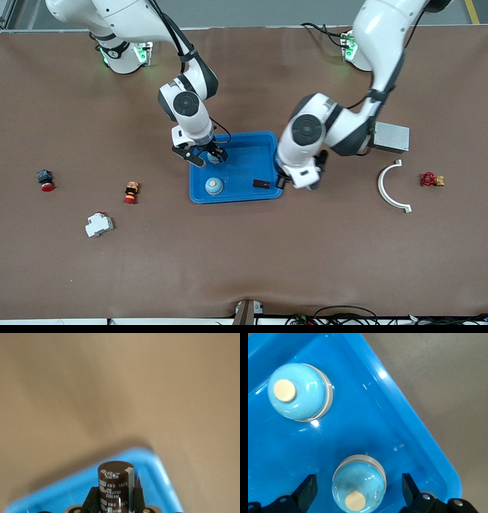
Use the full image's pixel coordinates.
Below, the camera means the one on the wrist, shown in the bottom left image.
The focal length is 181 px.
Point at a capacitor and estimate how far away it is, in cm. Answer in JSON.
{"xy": [115, 494], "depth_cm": 13.4}
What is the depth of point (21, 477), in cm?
29.3
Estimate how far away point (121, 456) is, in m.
0.271
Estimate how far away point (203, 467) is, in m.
0.281
